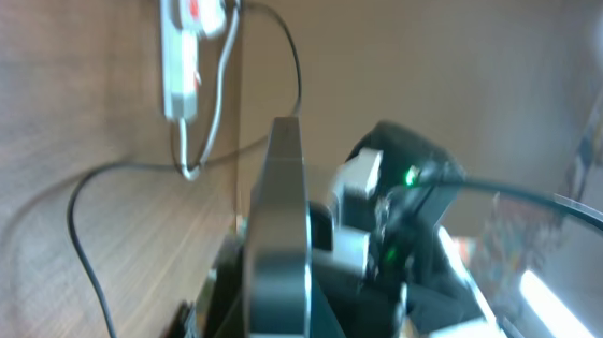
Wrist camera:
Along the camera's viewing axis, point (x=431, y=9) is 70.8 cm out.
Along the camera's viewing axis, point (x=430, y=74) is 75.9 cm out.
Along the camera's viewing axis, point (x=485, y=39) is 73.4 cm out.
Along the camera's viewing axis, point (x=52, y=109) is 22.2 cm out.
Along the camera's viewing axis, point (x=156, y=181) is 39.8 cm out.
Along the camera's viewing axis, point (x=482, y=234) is 93.5 cm out.
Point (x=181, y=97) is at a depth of 39.1 cm.
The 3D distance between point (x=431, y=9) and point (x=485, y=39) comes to 13.3 cm.
